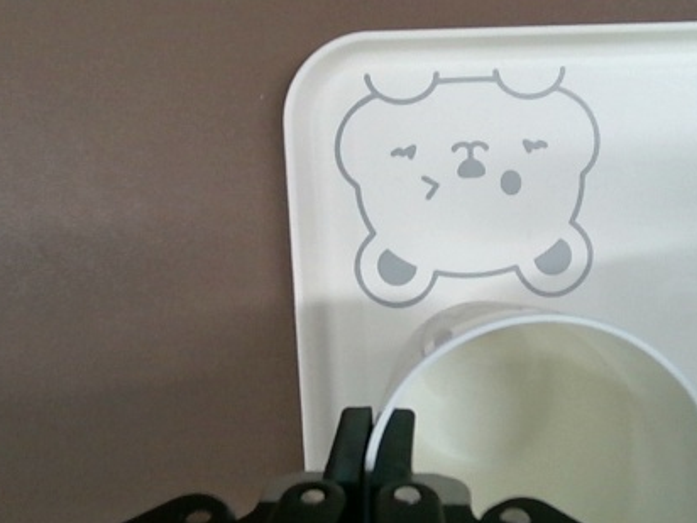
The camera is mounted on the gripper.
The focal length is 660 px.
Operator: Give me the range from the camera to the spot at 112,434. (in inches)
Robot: 10.5 in
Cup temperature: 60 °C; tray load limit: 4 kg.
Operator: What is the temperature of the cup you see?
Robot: 60 °C
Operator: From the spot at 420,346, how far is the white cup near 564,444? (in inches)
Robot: 2.2 in
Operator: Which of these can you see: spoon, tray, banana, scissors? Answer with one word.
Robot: Tray
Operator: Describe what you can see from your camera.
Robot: A white tray with a grey line drawing of an upside-down bear's face rests on a plain brown surface. A white cup is at the lower right, and the black fingers of your gripper are at its rim.
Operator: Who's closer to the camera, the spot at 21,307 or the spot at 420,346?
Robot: the spot at 420,346
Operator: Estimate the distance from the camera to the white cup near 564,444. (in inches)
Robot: 8.3 in
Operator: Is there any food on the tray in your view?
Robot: No, there is no food visible on the tray.
